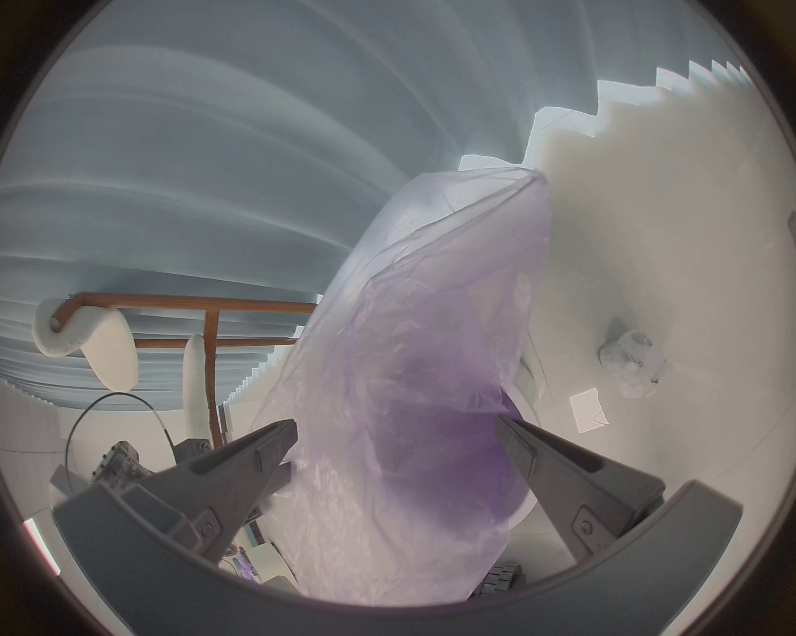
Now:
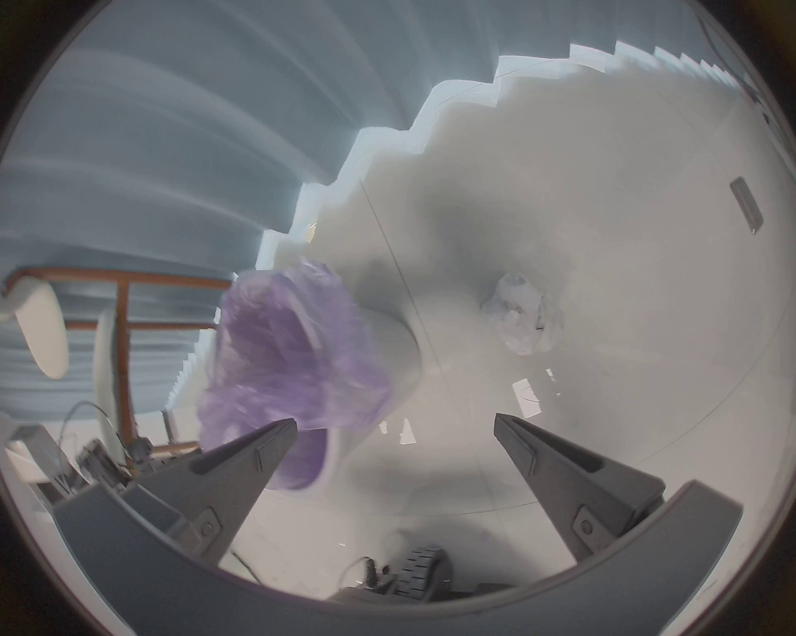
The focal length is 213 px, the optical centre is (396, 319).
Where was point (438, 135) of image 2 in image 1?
[547, 166]
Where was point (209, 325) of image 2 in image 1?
[288, 341]
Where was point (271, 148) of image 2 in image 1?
[381, 176]
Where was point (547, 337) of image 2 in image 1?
[655, 385]
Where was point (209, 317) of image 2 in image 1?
[288, 334]
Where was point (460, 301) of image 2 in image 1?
[579, 345]
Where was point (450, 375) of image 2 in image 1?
[564, 413]
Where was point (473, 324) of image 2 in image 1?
[589, 367]
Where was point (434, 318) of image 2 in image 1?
[553, 360]
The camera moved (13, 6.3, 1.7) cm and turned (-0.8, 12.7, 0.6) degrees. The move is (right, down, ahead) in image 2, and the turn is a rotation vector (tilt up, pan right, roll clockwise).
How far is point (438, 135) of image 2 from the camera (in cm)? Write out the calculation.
Same point in image 1: (547, 166)
Lens distortion: too large to triangulate
Estimated depth ≈ 33.5 cm
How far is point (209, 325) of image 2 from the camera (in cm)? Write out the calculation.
Same point in image 1: (288, 341)
Lens distortion: too large to triangulate
Estimated depth ≈ 66.3 cm
